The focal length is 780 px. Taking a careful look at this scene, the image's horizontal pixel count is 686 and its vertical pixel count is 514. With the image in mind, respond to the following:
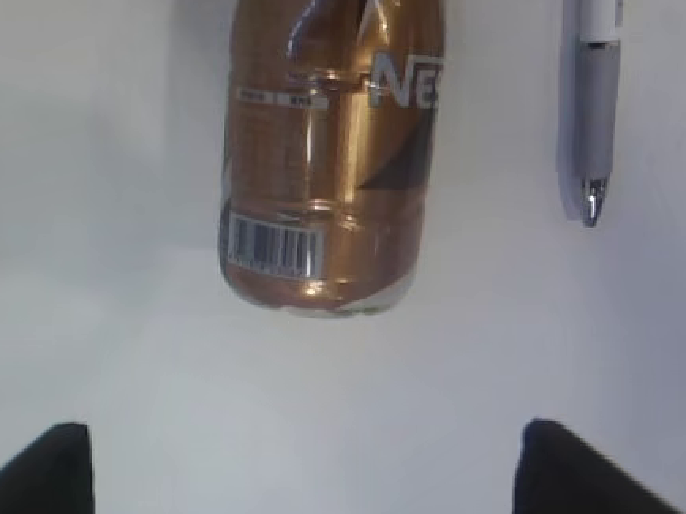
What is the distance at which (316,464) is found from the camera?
0.927 feet

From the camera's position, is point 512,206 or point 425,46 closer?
point 425,46

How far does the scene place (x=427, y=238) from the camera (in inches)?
10.15

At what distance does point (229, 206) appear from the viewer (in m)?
0.210

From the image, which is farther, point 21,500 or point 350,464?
point 350,464

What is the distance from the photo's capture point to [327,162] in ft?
0.635

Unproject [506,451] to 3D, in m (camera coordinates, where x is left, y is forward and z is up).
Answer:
(-0.058, 0.280, -0.069)

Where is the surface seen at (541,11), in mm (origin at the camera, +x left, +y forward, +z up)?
(-58, 238, 73)

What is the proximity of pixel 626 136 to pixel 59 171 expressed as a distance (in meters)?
0.181

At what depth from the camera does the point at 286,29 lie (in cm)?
19.2

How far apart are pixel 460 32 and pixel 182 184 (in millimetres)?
99

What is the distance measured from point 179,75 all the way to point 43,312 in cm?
9.6

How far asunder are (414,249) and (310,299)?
0.111 ft

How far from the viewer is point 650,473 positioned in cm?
28.3

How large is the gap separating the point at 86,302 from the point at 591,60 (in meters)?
0.180

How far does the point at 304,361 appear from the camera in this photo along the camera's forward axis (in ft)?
0.889

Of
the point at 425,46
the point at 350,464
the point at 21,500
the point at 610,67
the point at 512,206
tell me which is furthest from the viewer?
the point at 350,464

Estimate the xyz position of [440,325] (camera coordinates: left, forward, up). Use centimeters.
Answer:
(-3.3, 26.7, -2.3)

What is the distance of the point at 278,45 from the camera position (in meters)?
0.192

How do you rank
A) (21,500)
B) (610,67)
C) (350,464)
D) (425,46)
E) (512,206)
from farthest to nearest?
(350,464) → (512,206) → (610,67) → (425,46) → (21,500)

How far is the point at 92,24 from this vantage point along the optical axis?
0.240 m

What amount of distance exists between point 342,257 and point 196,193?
0.249ft

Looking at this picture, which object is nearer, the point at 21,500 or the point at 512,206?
the point at 21,500
